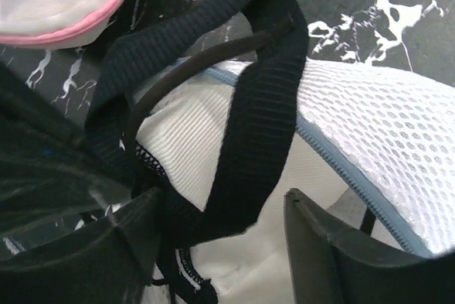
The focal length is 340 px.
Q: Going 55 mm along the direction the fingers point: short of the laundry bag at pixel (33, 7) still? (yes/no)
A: yes
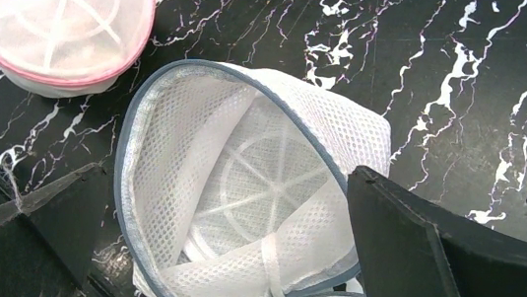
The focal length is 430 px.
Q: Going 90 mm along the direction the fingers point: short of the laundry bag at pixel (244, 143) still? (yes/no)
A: yes
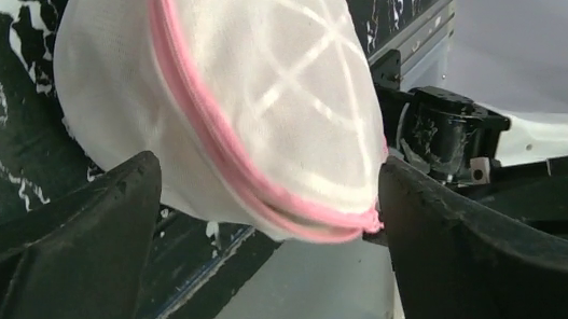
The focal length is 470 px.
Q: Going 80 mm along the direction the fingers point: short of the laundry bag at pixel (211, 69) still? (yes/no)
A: no
